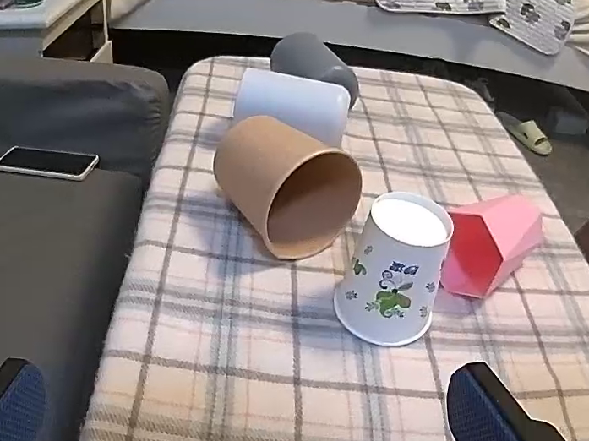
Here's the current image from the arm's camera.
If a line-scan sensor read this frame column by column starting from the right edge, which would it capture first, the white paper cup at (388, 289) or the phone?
The white paper cup.
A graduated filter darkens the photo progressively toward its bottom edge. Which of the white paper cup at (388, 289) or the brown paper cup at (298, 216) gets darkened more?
The white paper cup.
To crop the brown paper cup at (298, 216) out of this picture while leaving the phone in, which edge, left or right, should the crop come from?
Right.
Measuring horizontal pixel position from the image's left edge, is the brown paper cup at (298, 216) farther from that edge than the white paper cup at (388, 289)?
No.
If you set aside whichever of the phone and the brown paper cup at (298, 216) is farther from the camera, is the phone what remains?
No.
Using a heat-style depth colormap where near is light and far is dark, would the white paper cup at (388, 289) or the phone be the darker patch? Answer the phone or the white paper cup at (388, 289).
The phone.
